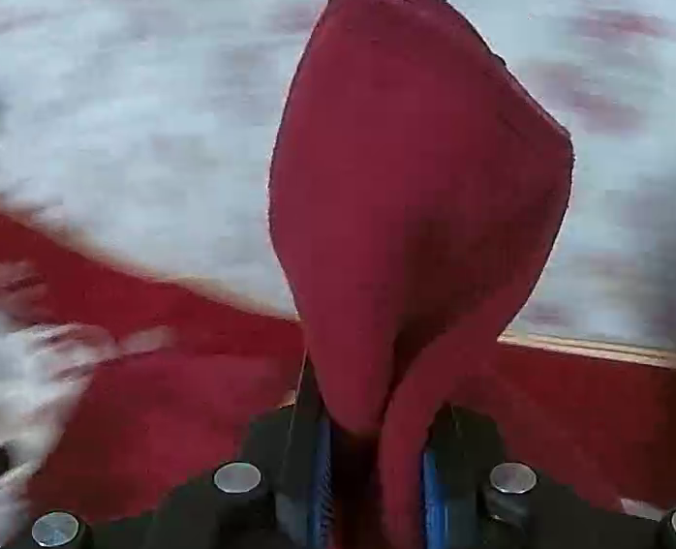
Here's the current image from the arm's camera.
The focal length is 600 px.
**Report the point-to-point distance between the spot at pixel 629,323 and the spot at pixel 210,215.
1: 191 millimeters 2: 353 millimeters 3: 651 millimeters 4: 104 millimeters**
2

**Work out how far the spot at pixel 360,403 is from the camera's viewpoint.
1: 323 millimeters 2: 172 millimeters 3: 92 millimeters**
3

**What is the depth value of the spot at pixel 103,207?
1: 319 millimeters 2: 643 millimeters 3: 158 millimeters**
2

**Which is at less depth: the spot at pixel 210,215 or the spot at pixel 511,353?
1: the spot at pixel 210,215 2: the spot at pixel 511,353**
2

**How far into the scene is the spot at pixel 629,323, counting from the camera?
1: 179 millimeters 2: 310 millimeters**
2

**Pick the nearer of the spot at pixel 199,62 and the spot at pixel 559,272.
1: the spot at pixel 199,62 2: the spot at pixel 559,272**
2

**Work out how far the spot at pixel 199,62 is from the spot at pixel 360,403.
1: 1760 millimeters 2: 436 millimeters 3: 217 millimeters 4: 876 millimeters**
2

